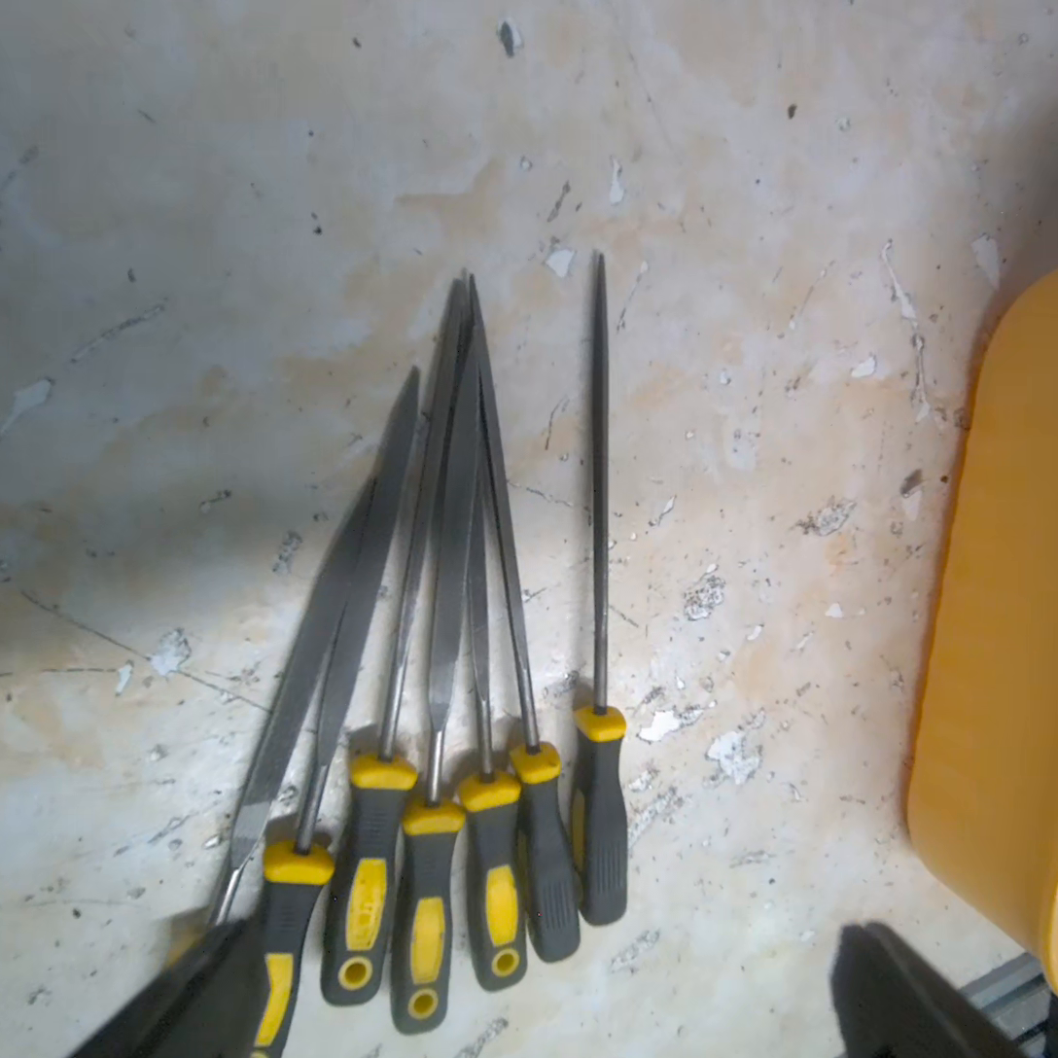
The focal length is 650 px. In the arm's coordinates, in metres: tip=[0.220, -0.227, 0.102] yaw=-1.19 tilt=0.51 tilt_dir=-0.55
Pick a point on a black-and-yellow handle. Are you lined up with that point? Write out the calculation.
Black-and-yellow handle: pixel (380, 780)
Where the gripper would land: (432, 735)
Error right in the image ≈ -0.015 m
Error up in the image ≈ -0.008 m
Image right, in the arm's axes = (cos(yaw), sin(yaw)) = (cos(-1.19), sin(-1.19)) = (0.372, -0.928)
Image up, in the arm's axes = (-sin(yaw), cos(yaw)) = (0.928, 0.372)
Move = error right · image right + error up · image up = -0.015 · (0.372, -0.928) + (-0.008) · (0.928, 0.372) = (-0.013, 0.011) m
Target = tip + move = (0.220, -0.227) + (-0.013, 0.011) = (0.207, -0.216) m
Distance to move = √((-0.013)² + 0.011²) = 0.017 m
Lined up (within 0.02 m)? 0.017 < 0.02, so yes
